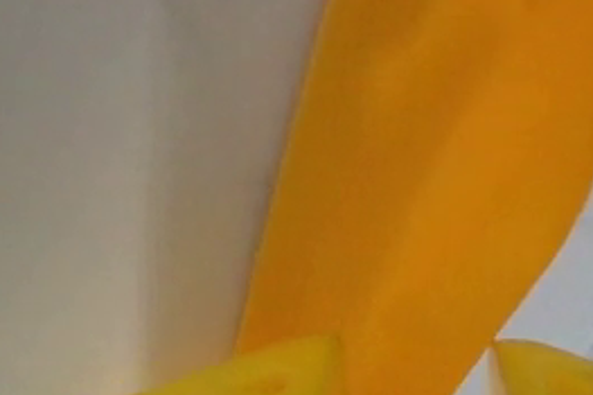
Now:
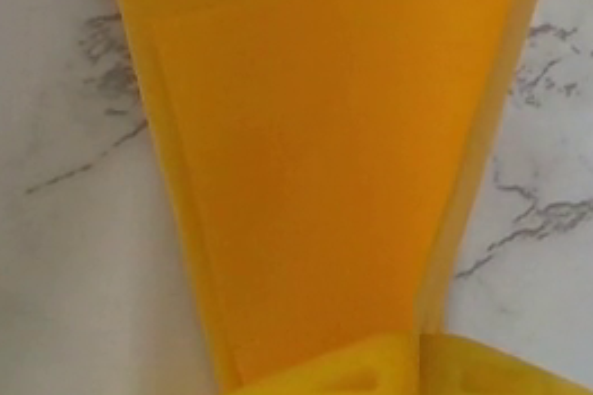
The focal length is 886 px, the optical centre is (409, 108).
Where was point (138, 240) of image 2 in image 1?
[292, 7]
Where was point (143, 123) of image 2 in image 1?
out of view
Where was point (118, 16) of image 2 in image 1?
out of view
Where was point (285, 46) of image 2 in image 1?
out of view
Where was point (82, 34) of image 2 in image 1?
out of view
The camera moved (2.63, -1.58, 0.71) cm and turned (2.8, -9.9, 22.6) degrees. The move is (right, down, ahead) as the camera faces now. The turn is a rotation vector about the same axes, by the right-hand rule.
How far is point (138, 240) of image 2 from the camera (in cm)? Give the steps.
In image 1: (292, 7)
Lens distortion: small
Without the rotation = (292, 7) rotated by (-2.8, 9.9, -22.6) degrees = (421, 73)
Parallax in x = 421 - 138 = 283 px
Pixels from centre = 421 - 409 = 12 px
Depth = (focal length × move right - pixels from centre × move ahead) / parallax = (886 × 2.63 - 12 × 0.71) / 283 = (2330.18 - 8.52) / 283 = 2321.66 / 283 = 8.2 cm
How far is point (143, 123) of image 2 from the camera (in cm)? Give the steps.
In image 1: out of view, so can't triangulate
Depth by eye ≈ 8.3 cm
